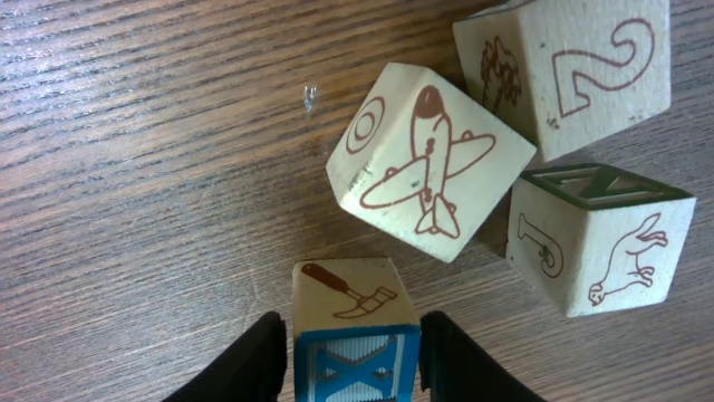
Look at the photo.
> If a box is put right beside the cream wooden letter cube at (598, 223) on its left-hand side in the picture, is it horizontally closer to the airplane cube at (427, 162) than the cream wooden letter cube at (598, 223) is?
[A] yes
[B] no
[A] yes
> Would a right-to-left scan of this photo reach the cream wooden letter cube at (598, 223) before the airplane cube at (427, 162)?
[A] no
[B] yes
[B] yes
